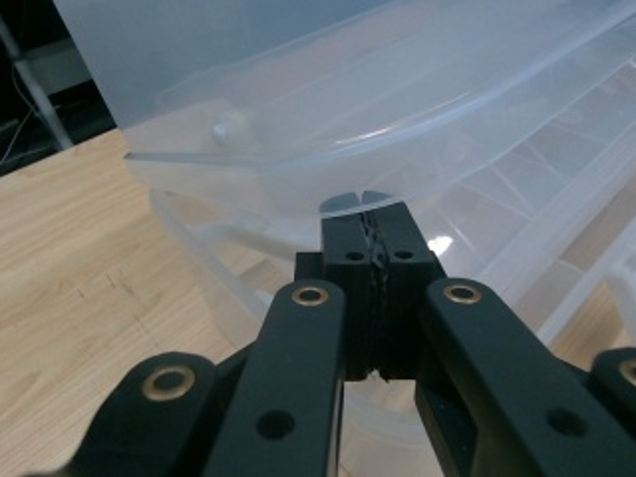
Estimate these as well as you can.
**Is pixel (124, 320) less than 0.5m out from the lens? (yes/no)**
Yes.

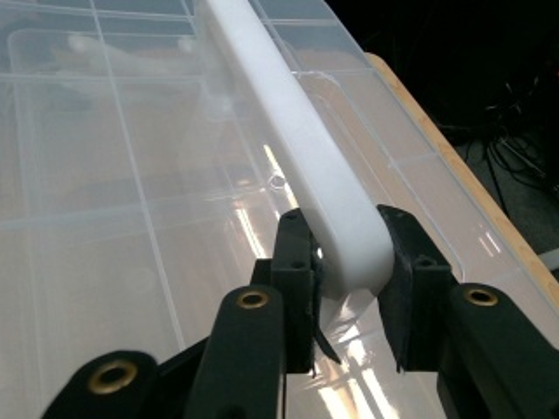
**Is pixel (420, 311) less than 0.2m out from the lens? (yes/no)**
Yes.

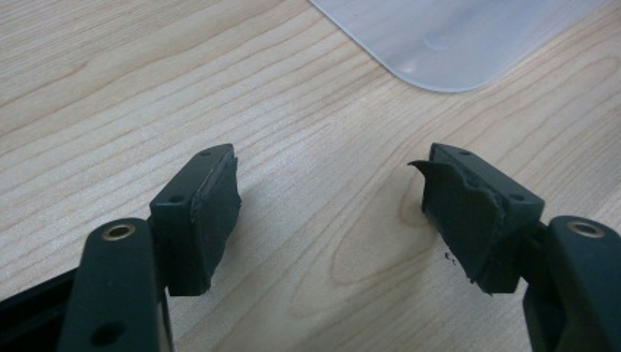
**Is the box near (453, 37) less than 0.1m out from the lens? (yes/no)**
No.

